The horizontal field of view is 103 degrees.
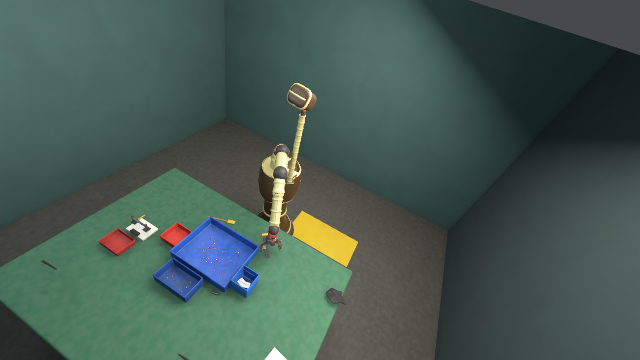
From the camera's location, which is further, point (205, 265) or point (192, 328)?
point (205, 265)

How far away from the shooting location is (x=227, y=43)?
12.485 feet

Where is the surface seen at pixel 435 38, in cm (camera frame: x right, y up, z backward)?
(120.7, 147.9, -265.9)

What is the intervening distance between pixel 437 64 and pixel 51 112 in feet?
12.650

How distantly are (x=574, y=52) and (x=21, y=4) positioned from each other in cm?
453.2

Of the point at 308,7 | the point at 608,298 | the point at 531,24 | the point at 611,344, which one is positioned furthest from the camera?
the point at 308,7

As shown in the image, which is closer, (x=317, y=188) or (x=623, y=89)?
(x=623, y=89)

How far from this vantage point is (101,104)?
8.904 ft

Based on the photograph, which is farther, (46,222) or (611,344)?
(46,222)

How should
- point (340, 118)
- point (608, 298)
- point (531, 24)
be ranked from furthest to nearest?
point (340, 118) > point (531, 24) > point (608, 298)

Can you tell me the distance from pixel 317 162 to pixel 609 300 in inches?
135.99

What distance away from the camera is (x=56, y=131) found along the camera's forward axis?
2.471 m

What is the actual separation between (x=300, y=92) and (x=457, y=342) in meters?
2.498

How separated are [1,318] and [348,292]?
2.892 meters

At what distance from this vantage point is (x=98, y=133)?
282.3cm

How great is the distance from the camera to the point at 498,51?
8.176 feet

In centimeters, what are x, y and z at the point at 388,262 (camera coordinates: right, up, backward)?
(85.5, -103.0, -317.6)

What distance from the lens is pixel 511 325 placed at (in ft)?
5.825

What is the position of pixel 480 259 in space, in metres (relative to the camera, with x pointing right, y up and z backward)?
(1.627, -0.806, -2.578)

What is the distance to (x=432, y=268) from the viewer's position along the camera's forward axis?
326.5cm

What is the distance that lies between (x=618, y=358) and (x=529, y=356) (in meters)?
0.499

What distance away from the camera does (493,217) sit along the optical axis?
274.7cm

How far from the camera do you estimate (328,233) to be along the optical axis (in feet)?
10.768
